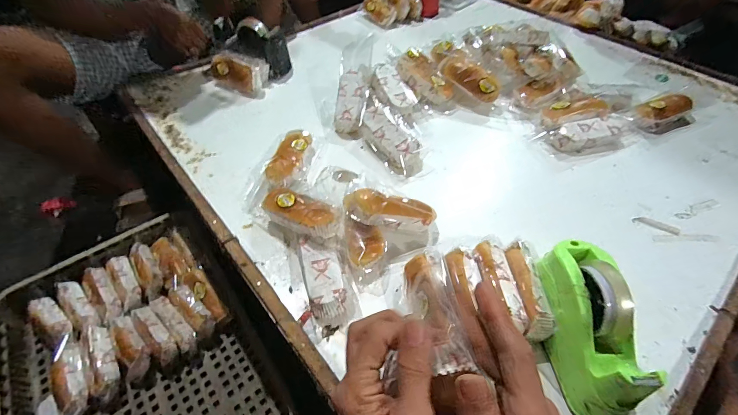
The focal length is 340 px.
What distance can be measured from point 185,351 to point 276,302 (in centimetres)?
34.9

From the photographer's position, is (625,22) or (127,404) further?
(625,22)

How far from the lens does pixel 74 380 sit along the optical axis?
24.65 inches

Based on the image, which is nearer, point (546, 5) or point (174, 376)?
point (174, 376)

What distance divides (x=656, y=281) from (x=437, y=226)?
0.34m

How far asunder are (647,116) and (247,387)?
1032mm

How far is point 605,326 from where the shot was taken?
0.38m

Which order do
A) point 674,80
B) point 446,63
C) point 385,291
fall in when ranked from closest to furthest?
point 385,291 → point 446,63 → point 674,80

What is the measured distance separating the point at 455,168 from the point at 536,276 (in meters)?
0.30

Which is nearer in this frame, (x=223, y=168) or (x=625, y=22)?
(x=223, y=168)

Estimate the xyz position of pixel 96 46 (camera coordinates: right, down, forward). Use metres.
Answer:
(-0.666, -0.395, 0.822)

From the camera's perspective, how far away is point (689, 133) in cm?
73.8

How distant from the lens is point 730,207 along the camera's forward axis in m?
0.62

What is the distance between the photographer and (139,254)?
2.613 ft

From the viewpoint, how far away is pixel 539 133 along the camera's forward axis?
74.9 cm

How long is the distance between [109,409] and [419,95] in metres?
0.91

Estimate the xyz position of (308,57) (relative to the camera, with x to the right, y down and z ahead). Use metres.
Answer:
(-0.173, -0.426, 0.956)

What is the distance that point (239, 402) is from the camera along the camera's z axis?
2.158 ft

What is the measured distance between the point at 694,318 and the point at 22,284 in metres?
1.24

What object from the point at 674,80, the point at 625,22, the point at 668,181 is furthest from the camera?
the point at 625,22

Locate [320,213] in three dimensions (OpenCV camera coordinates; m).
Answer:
(-0.075, 0.010, 0.519)

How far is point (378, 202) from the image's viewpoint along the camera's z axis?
1.689 feet

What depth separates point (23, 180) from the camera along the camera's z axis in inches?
41.35
